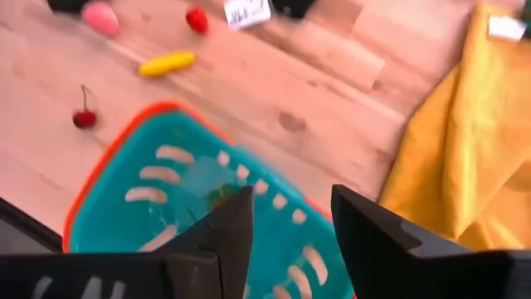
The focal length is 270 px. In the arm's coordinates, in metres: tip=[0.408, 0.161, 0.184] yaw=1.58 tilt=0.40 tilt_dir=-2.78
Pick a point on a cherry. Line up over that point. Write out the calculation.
Cherry: at (84, 120)
Spot straight below the gripper: (305, 169)
Gap right in the picture: about -0.253 m
Gap up in the picture: about 0.056 m
Picture right, in the arm's axes = (cos(yaw), sin(yaw)) = (cos(1.58), sin(1.58)) = (-0.009, 1.000)
Picture up, in the arm's axes = (-sin(yaw), cos(yaw)) = (-1.000, -0.009)
Move = gap right * picture right + gap up * picture up = -0.253 * (-0.009, 1.000) + 0.056 * (-1.000, -0.009) = (-0.054, -0.254) m
Target = tip + move = (0.408, 0.161) + (-0.054, -0.254) = (0.354, -0.093) m
Distance to move = sqrt((-0.054)^2 + (-0.254)^2) = 0.260 m
Lined up to begin with (within 0.02 m)? 0.260 >= 0.02, so no
